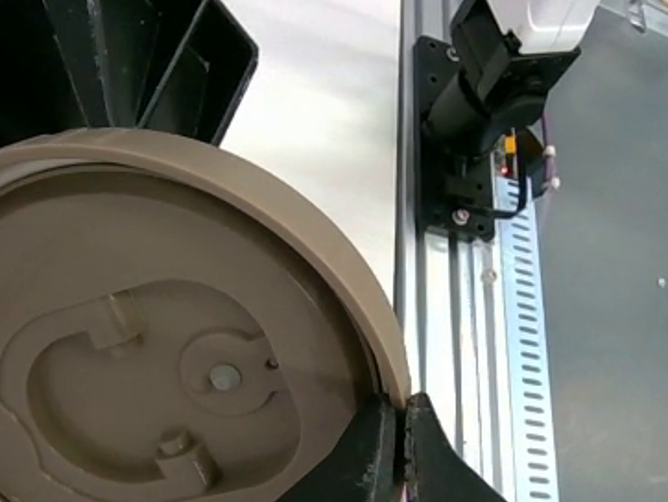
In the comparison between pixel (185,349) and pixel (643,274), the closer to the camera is pixel (185,349).
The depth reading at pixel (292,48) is 606mm.
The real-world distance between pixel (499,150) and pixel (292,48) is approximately 195mm.
